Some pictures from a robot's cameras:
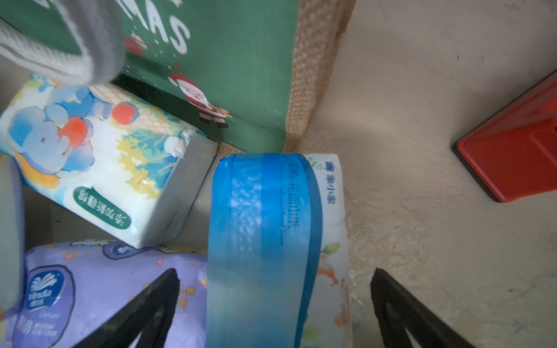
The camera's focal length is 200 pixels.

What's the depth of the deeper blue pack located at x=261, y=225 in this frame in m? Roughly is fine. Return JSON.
{"answer_m": 0.09}
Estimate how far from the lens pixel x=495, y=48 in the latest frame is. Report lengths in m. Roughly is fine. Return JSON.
{"answer_m": 0.21}
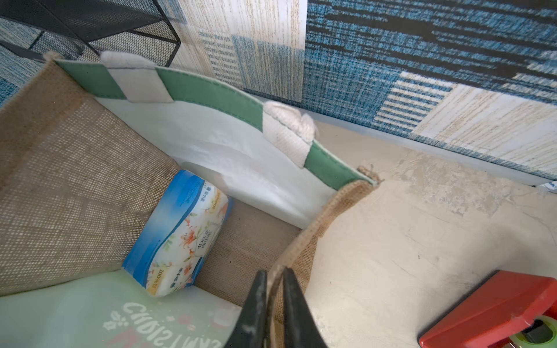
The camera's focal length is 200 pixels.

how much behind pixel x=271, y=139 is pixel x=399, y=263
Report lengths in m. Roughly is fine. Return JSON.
{"answer_m": 0.15}
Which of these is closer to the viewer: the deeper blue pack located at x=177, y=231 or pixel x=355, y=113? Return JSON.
{"answer": "deeper blue pack located at x=177, y=231"}
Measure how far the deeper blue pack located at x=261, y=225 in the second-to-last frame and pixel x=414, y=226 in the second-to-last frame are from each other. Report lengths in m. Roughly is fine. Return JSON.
{"answer_m": 0.16}
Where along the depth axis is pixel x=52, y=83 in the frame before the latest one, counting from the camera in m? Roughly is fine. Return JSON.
{"answer_m": 0.14}
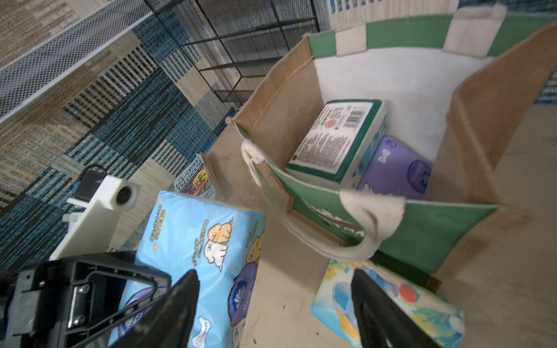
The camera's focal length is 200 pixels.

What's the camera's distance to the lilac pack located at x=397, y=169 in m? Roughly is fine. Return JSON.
{"answer_m": 0.28}
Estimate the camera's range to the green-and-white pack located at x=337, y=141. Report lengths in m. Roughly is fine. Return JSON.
{"answer_m": 0.27}
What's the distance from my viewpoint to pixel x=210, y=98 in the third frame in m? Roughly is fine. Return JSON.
{"answer_m": 0.72}
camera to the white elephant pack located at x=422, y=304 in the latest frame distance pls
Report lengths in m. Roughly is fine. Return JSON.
{"answer_m": 0.21}
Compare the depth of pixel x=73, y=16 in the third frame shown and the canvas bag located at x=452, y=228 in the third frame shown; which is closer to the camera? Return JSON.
{"answer": "canvas bag located at x=452, y=228 in the third frame shown"}
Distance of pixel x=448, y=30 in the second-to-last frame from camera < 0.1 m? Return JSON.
{"answer": false}
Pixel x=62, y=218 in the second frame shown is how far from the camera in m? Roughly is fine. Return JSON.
{"answer_m": 0.18}
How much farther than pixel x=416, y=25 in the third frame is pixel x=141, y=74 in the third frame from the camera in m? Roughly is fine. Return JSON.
{"answer_m": 0.34}
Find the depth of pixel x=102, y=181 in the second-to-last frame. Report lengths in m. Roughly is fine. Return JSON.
{"answer_m": 0.20}
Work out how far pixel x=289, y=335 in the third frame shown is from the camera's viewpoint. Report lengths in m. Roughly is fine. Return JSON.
{"answer_m": 0.30}
